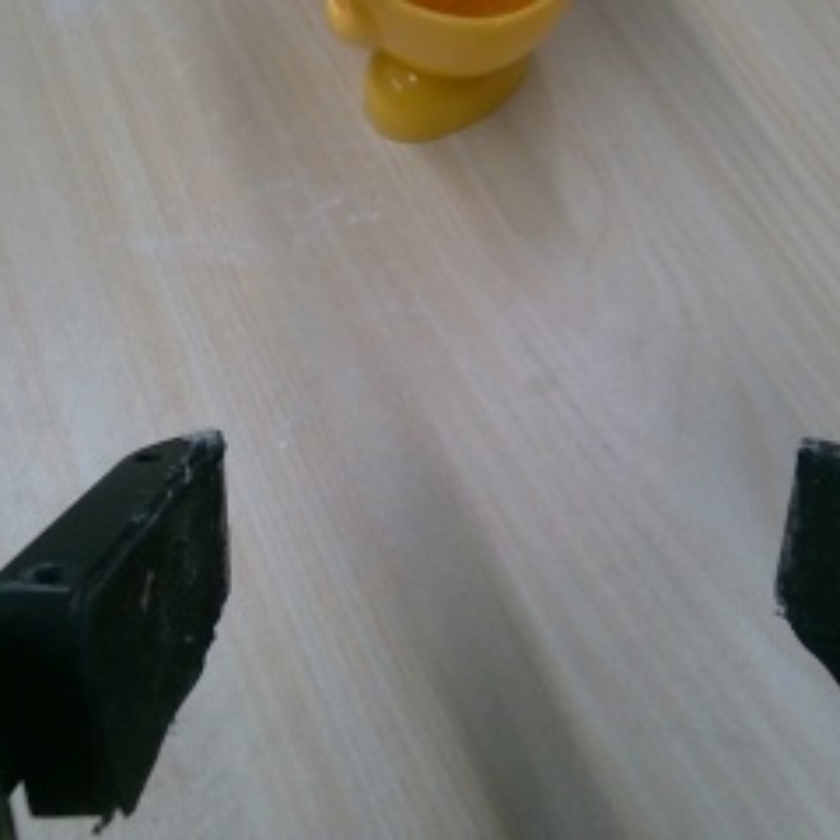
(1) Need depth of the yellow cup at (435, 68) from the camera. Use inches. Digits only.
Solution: 6.8
